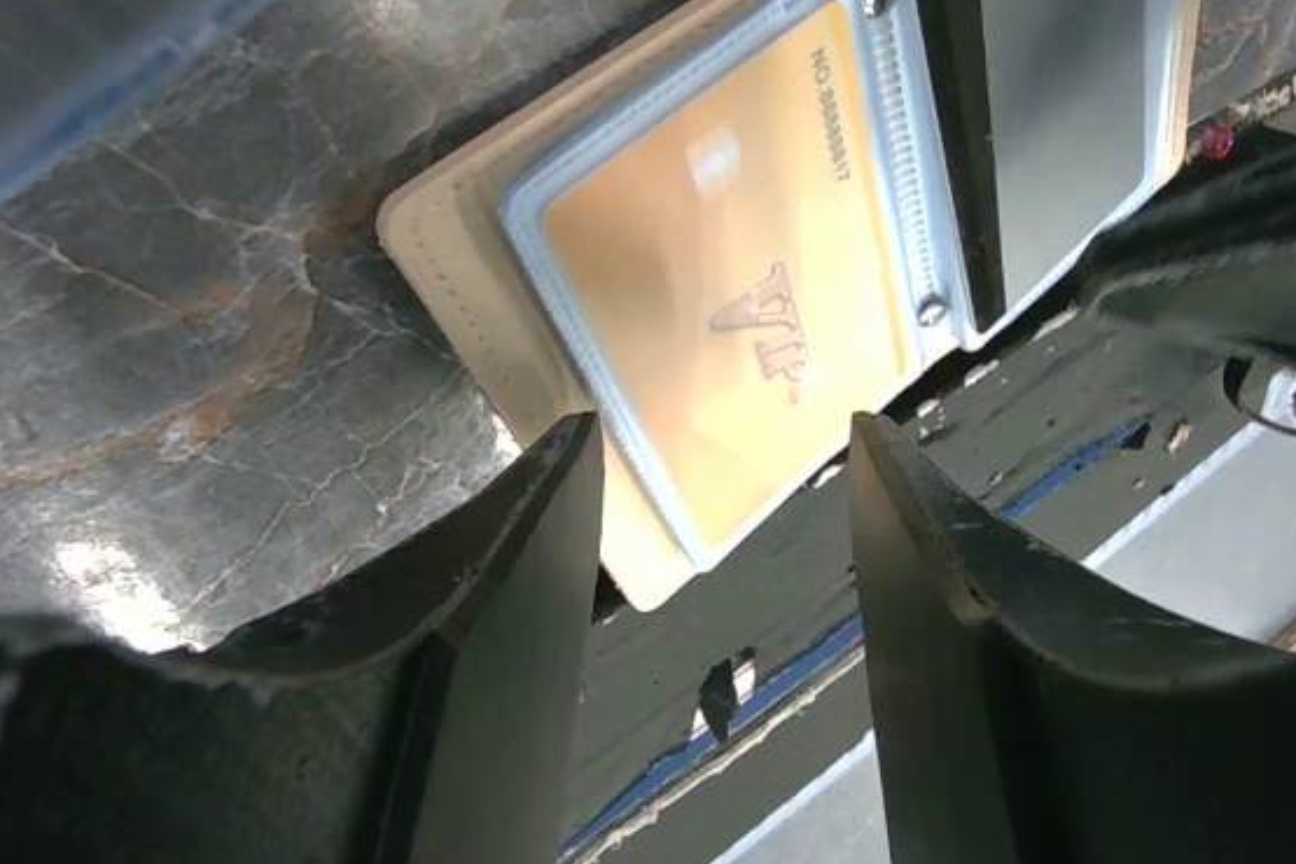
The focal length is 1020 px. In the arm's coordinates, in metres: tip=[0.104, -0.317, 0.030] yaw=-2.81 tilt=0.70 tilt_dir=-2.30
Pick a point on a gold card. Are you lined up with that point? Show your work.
Gold card: at (734, 244)
Going straight down, the gripper lands at: (664, 387)
Offset right in the picture: about 0.014 m
Offset up in the picture: about 0.022 m
Picture right, in the arm's axes = (cos(yaw), sin(yaw)) = (cos(-2.81), sin(-2.81)) = (-0.946, -0.326)
Picture up, in the arm's axes = (-sin(yaw), cos(yaw)) = (0.326, -0.946)
Move = offset right * picture right + offset up * picture up = 0.014 * (-0.946, -0.326) + 0.022 * (0.326, -0.946) = (-0.006, -0.025) m
Target = tip + move = (0.104, -0.317) + (-0.006, -0.025) = (0.098, -0.342) m
Length of the move = sqrt((-0.006)^2 + (-0.025)^2) = 0.026 m
Lined up (within 0.02 m)? 0.026 >= 0.02, so no
